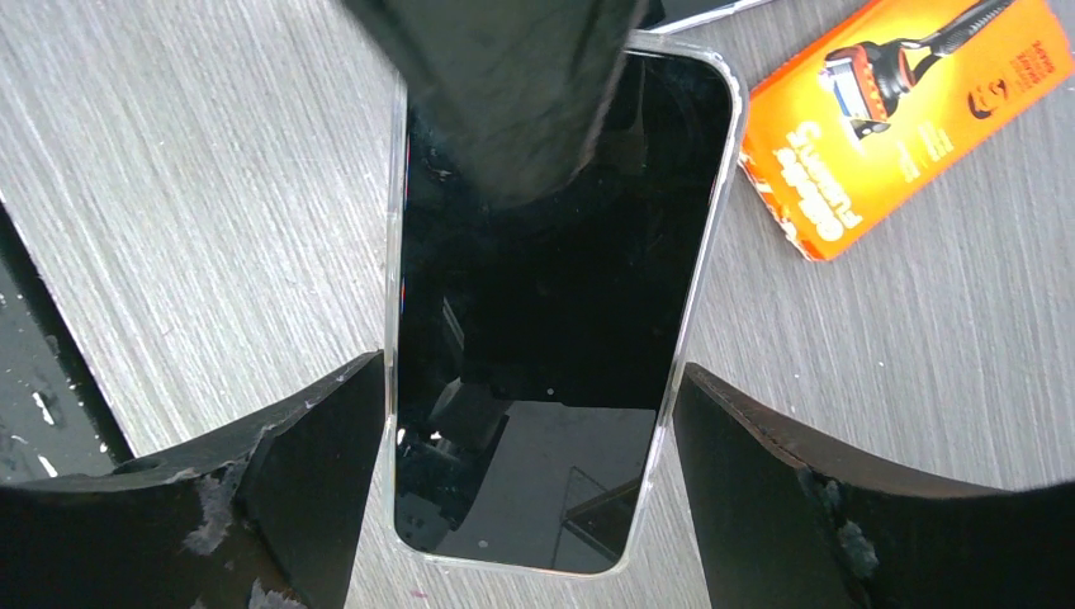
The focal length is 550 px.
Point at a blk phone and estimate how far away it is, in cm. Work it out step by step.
Pixel: (543, 291)
Edge pixels: (394, 284), (687, 310)
Size in pixels = √((687 - 394)² + (310 - 284)²) = 294 px
Physical size ≈ 7.0 cm
Distance from the camera = focal length · physical size / size in pixels = 550 · 7.0 / 294 = 13.1 cm
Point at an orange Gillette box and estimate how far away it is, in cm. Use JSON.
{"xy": [905, 88], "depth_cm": 29.5}
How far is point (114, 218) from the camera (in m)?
0.280
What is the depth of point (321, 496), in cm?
10.4
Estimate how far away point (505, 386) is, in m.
0.139
